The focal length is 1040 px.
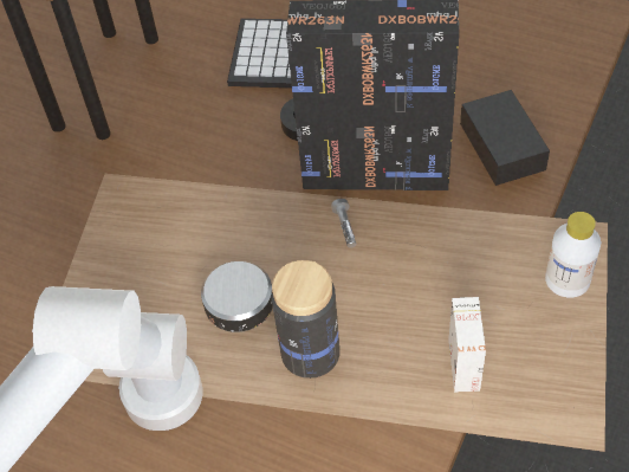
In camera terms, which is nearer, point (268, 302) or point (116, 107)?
point (268, 302)

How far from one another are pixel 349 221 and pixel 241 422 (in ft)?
0.969

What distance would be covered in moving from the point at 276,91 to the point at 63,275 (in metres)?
0.400

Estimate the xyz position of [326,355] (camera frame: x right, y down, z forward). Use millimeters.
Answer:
(14, 133, 1160)

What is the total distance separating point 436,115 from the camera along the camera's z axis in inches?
48.42

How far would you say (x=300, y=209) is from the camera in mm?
1339

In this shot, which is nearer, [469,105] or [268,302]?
[268,302]

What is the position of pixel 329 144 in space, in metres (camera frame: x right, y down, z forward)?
(0.018, -0.113, 1.284)

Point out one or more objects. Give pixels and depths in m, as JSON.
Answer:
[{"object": "jar", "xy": [305, 318], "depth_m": 1.087}, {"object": "box", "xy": [504, 137], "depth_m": 1.337}, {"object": "can", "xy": [237, 296], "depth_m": 1.225}, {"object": "bolt", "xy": [343, 217], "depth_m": 1.307}]

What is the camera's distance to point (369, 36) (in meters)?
1.134

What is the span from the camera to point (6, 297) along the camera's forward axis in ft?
4.221

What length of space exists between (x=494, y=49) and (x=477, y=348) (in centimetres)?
55.5

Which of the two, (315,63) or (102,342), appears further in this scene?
(315,63)

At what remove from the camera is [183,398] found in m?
1.150

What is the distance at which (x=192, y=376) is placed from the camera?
116.5 cm

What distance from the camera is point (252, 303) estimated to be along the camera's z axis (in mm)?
1217

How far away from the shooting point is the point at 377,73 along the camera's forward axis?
1.180 m

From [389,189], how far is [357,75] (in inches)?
8.34
